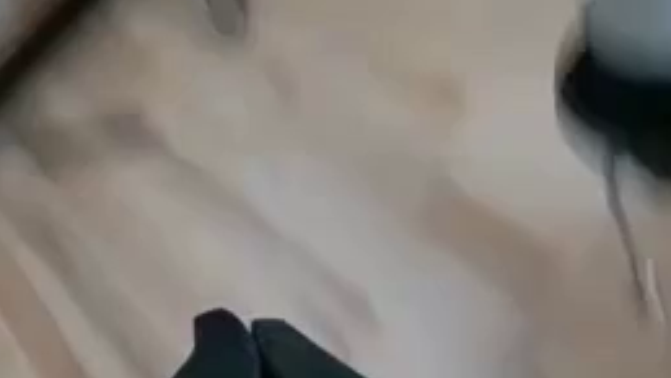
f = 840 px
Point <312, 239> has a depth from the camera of 48.9 centimetres.
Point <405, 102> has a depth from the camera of 51.3 centimetres.
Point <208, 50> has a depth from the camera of 61.2 centimetres.
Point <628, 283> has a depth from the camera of 40.8 centimetres.
